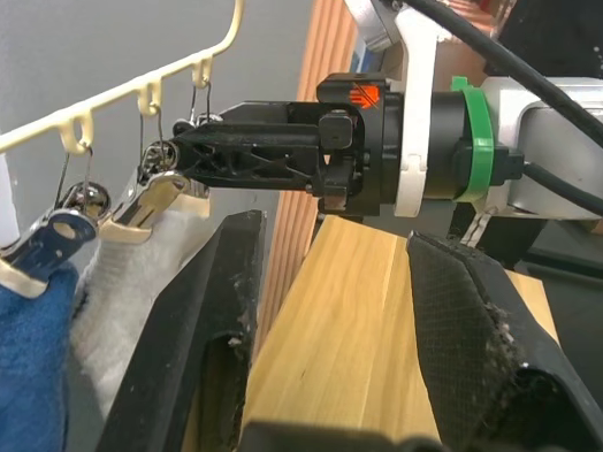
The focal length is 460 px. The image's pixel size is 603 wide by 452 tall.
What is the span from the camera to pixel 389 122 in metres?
0.160

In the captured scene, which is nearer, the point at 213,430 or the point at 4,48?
the point at 213,430

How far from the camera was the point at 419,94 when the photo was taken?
156mm

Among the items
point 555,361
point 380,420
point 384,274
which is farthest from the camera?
point 384,274

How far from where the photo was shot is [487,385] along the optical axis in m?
0.065

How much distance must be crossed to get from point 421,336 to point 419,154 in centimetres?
8.4

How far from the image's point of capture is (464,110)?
0.161 meters

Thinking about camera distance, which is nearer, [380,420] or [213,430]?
[213,430]

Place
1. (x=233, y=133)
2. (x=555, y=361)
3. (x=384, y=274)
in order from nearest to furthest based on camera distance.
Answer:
(x=555, y=361) < (x=233, y=133) < (x=384, y=274)

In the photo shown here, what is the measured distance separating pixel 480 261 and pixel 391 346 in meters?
0.367

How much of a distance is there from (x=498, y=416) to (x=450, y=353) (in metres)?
0.014

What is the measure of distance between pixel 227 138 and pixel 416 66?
70mm

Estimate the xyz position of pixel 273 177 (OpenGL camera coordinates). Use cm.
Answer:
(-1.0, 1.8, -16.6)

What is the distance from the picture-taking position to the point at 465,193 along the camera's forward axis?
168 mm

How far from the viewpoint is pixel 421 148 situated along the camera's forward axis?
158 mm

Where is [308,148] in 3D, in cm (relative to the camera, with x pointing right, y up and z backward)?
(0.3, 2.7, -15.6)

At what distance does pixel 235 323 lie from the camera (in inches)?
2.59

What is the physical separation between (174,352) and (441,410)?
4.6 cm

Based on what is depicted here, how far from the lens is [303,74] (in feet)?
1.546

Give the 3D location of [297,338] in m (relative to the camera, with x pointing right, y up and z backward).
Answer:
(-0.004, -0.107, -0.435)

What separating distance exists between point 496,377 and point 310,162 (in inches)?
4.24

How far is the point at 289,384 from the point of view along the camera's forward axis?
1.280ft

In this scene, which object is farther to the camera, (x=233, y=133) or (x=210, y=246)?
(x=233, y=133)
